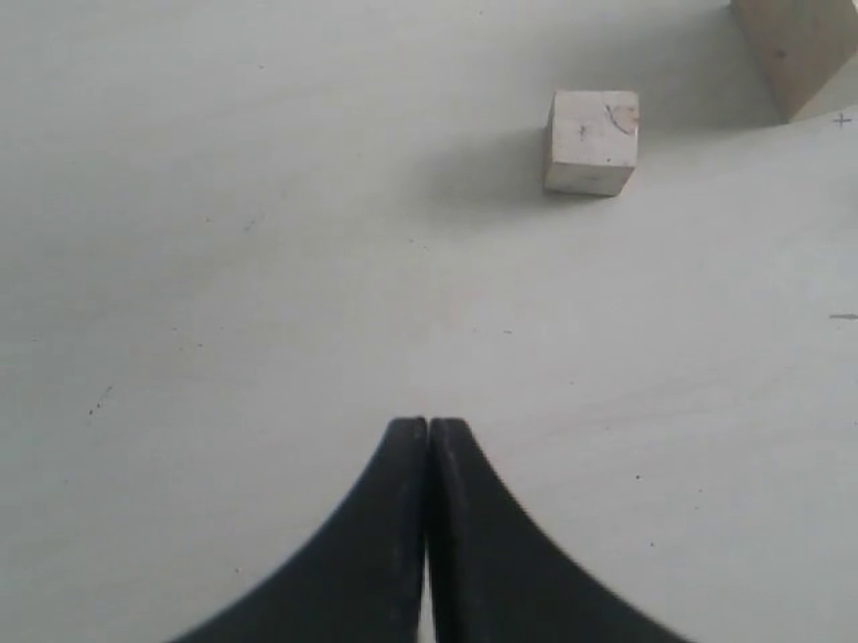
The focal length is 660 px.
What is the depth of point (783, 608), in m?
0.299
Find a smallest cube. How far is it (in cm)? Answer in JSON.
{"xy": [591, 150], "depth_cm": 31.7}
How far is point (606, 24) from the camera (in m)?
0.375
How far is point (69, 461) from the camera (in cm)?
33.9
